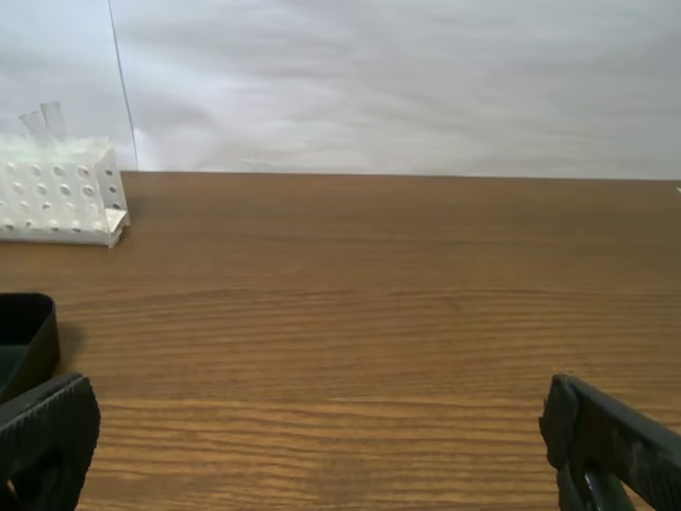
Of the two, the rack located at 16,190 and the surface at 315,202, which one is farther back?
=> the surface at 315,202
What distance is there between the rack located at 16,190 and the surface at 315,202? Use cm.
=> about 31.1 cm
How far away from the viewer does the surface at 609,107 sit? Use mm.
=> about 618 mm
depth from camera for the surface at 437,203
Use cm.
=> about 58.2 cm
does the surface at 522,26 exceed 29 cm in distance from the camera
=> yes
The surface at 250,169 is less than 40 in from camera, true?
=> yes
